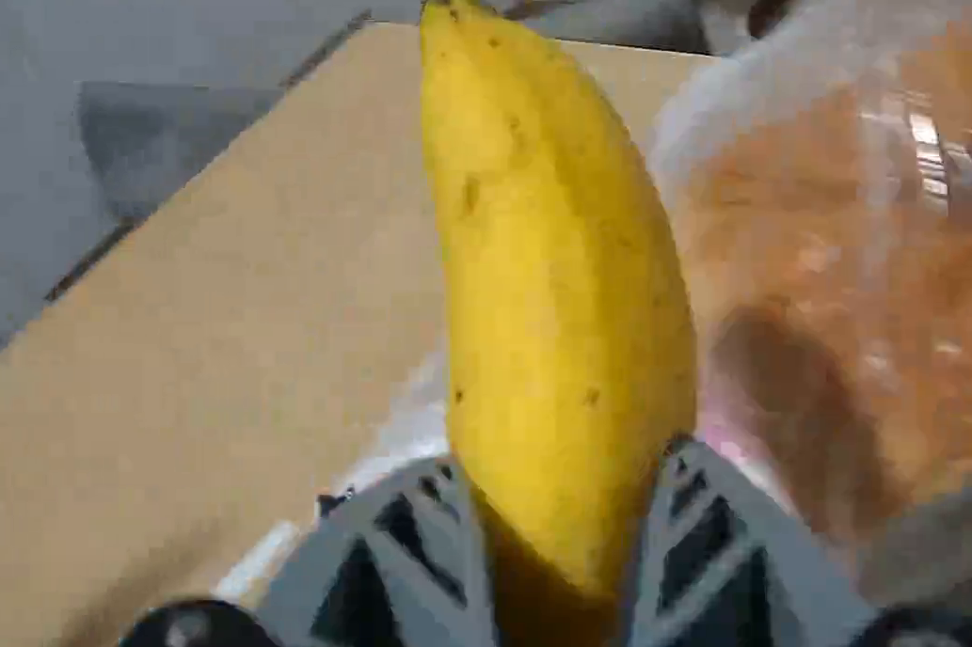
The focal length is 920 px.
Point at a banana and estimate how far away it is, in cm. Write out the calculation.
Location: (565, 294)
Edge pixels: (541, 37), (591, 609)
Size in the image = sqrt((591 - 541)**2 + (609 - 37)**2) = 574 px
True size ~ 7.6 cm
Distance = focal length * true size / size in the image = 920 * 7.6 / 574 = 12.2 cm
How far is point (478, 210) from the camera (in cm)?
12.1
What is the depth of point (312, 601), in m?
0.084
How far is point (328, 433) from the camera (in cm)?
43.3
